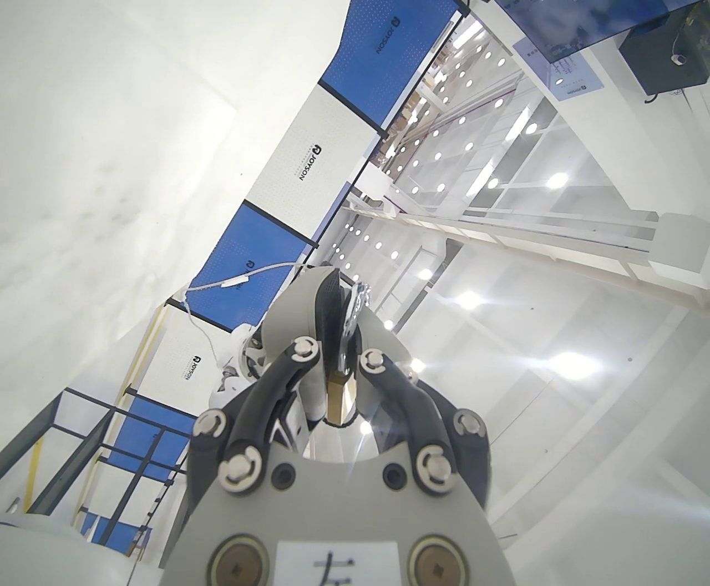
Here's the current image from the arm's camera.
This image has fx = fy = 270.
Question: how far is it point (483, 382) to point (586, 520)
(in metres) Round it.
Answer: 2.1

Question: What distance is point (308, 201) from the camera at? (in metres) Round it.
Answer: 2.9

Question: Need the closer of point (359, 301) and point (483, 382) to the camera.
Answer: point (359, 301)

